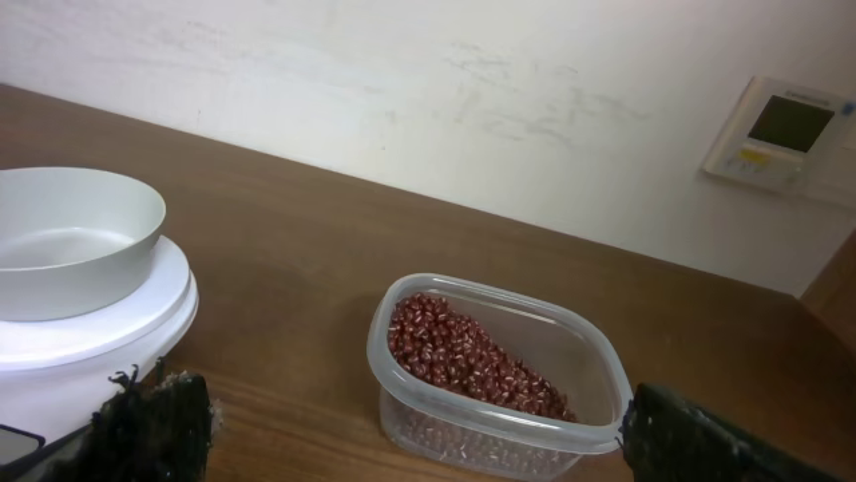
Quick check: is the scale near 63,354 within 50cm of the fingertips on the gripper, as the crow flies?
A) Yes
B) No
A

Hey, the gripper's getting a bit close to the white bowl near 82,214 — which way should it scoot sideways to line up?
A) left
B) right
A

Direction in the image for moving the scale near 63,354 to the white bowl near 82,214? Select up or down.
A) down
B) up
B

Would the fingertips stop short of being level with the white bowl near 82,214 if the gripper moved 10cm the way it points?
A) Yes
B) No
A

